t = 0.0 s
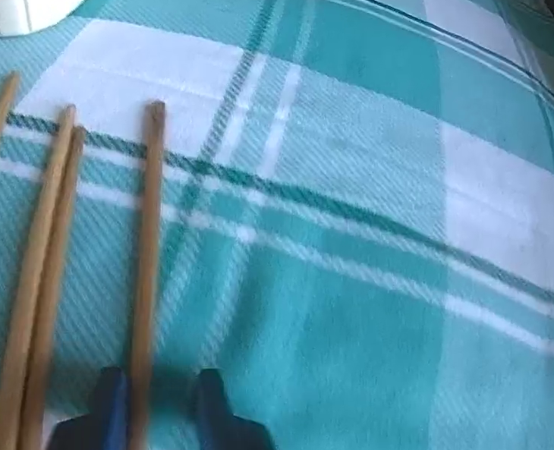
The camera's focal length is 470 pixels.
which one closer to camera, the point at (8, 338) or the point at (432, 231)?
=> The point at (8, 338).
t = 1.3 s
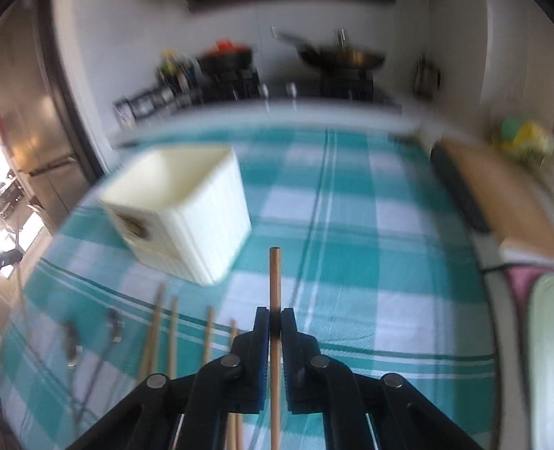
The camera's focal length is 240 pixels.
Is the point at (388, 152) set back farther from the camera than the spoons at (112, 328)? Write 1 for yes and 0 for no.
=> 1
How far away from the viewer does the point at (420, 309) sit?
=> 23.4 centimetres.
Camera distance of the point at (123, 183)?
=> 28.0 centimetres.
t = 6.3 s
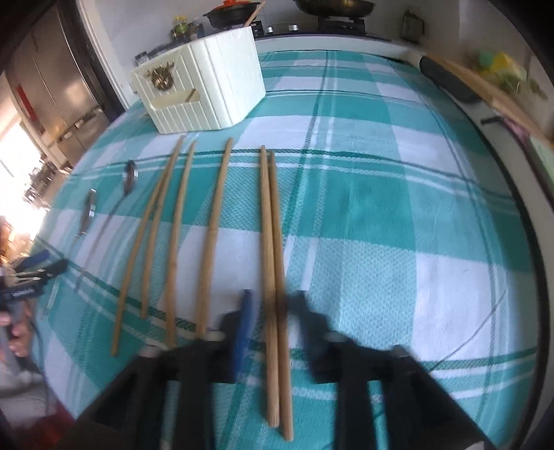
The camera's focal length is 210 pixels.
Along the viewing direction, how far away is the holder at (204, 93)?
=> 19.5 centimetres.
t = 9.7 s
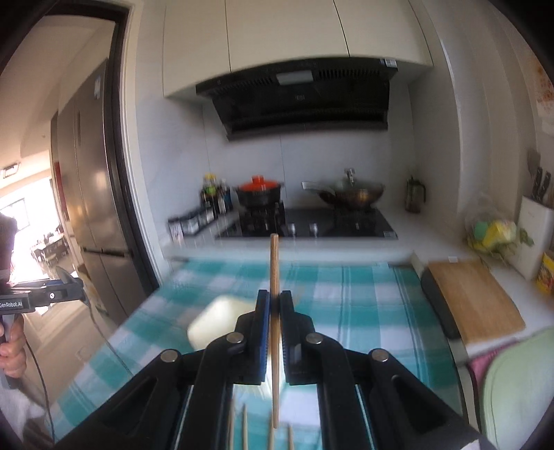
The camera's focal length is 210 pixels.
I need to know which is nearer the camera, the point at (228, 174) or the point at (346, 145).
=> The point at (346, 145).
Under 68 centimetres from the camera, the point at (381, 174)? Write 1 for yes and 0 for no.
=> 0
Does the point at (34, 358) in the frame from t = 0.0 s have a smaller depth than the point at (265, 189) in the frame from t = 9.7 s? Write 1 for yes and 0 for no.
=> 1
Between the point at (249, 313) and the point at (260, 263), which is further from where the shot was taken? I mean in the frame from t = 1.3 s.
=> The point at (260, 263).
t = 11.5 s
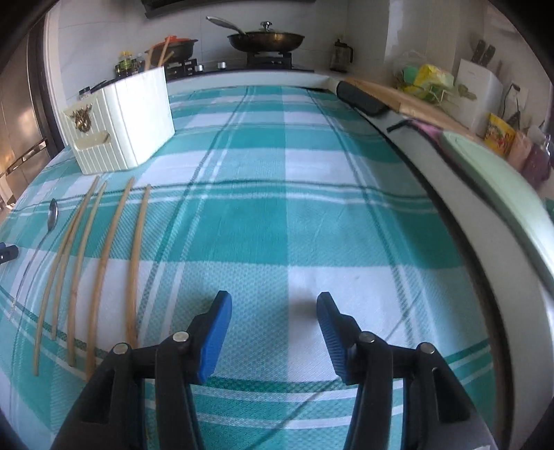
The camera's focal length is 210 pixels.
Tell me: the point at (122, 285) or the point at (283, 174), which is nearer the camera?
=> The point at (122, 285).
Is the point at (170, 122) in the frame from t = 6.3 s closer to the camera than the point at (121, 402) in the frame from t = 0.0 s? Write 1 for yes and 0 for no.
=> 0
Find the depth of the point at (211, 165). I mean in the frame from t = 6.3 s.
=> 20.9 centimetres.
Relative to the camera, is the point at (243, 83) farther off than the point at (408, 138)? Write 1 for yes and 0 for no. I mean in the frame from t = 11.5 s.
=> 1
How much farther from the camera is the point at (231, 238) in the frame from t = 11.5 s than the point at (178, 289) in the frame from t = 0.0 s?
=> 2.1 centimetres.
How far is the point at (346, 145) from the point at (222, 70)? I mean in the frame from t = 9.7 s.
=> 74.6 centimetres.
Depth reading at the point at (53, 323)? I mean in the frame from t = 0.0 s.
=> 12.1 centimetres.
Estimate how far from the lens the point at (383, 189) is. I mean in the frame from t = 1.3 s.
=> 39.5 centimetres.
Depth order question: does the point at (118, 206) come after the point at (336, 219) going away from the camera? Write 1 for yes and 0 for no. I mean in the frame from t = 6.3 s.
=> 1
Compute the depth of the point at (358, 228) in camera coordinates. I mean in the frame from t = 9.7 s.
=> 84.1 centimetres.
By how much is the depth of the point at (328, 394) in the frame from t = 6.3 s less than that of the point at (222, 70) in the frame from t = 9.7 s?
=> 59.3 centimetres.
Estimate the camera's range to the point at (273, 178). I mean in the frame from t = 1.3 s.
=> 44.1 centimetres.
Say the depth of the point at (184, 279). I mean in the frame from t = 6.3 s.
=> 14.7 centimetres.
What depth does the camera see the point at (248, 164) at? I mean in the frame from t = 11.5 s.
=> 22.8 centimetres.
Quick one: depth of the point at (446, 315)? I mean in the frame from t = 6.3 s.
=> 10.1 centimetres.
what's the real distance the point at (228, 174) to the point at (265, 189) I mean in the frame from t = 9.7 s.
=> 47.0 centimetres.
